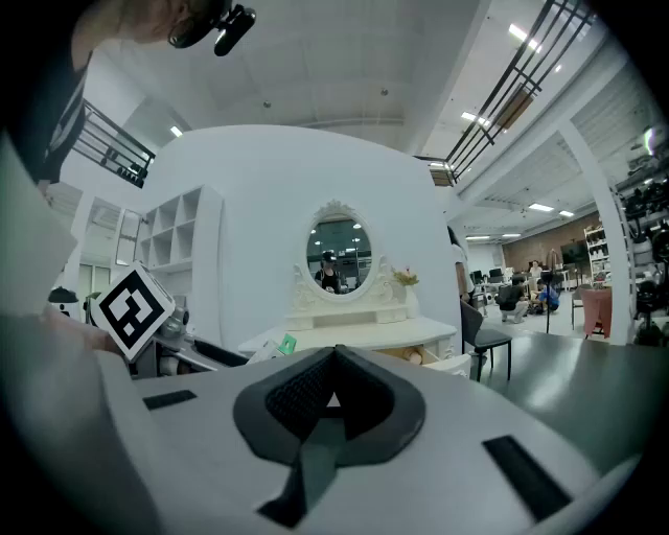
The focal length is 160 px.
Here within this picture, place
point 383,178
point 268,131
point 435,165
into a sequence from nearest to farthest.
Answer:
1. point 383,178
2. point 268,131
3. point 435,165

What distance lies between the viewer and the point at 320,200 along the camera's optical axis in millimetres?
1071

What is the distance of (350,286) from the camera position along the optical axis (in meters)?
1.019

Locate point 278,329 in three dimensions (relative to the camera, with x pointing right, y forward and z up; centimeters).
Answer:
(-35.9, 92.5, -38.4)

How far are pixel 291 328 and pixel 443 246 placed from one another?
1.192 m

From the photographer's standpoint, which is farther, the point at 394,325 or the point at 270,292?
the point at 270,292

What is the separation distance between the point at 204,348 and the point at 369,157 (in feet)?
4.901

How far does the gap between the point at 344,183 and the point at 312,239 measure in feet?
1.616

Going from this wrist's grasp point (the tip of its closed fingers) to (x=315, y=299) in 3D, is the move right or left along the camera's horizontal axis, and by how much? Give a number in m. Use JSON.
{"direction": "left", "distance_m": 0.124}

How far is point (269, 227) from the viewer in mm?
1070

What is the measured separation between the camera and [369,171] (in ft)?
3.642

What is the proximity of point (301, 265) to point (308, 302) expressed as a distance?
9.53 inches

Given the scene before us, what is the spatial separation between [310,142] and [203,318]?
164.4cm

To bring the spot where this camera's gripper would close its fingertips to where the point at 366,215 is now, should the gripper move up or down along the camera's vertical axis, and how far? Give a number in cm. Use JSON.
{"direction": "up", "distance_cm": 41.9}

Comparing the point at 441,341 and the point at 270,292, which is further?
the point at 270,292

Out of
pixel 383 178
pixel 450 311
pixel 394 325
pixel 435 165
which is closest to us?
pixel 394 325

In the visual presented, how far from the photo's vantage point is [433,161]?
9.102 ft

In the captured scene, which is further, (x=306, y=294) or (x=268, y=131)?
(x=268, y=131)

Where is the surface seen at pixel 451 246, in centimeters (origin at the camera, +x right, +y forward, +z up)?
(87.2, 103.6, 17.1)

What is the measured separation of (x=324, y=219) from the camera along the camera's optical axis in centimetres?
107.1

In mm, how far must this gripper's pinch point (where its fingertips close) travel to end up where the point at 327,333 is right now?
734

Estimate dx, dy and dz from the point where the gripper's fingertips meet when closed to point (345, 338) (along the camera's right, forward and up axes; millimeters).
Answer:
(51, 582, -266)

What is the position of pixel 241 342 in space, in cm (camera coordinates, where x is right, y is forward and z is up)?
(-68.3, 99.3, -53.7)

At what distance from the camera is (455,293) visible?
986 millimetres

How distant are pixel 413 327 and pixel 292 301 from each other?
73.0cm

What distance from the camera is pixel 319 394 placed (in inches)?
3.33

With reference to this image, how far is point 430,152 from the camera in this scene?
11.282 feet
